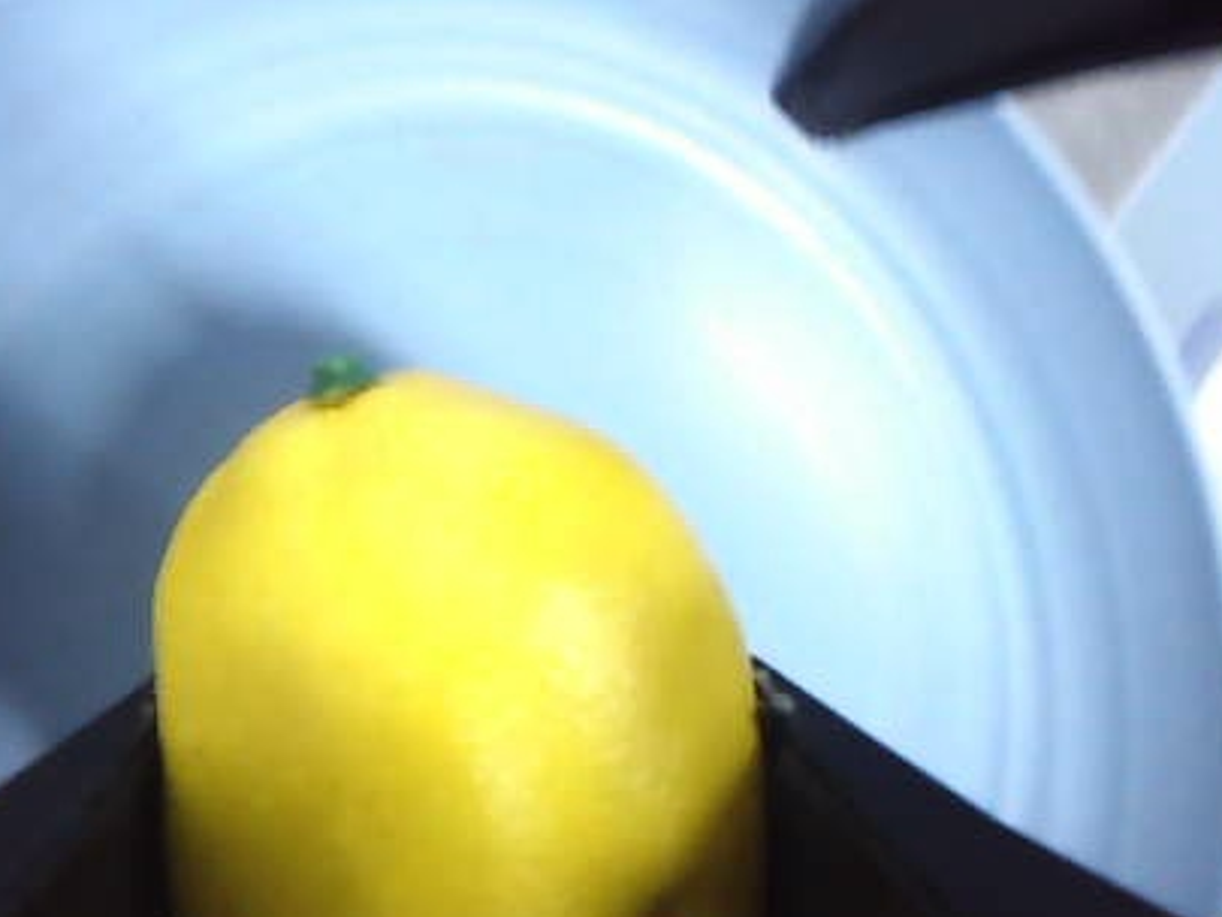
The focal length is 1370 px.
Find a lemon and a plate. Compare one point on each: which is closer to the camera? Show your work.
Lemon: pixel (454, 683), depth ≈ 9.8 cm
Plate: pixel (387, 95), depth ≈ 20.1 cm
Comparison: 9.8 < 20.1
Closer to the camera: lemon
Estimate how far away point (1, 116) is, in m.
0.17
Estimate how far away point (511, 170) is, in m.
0.21
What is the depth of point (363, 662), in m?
0.10
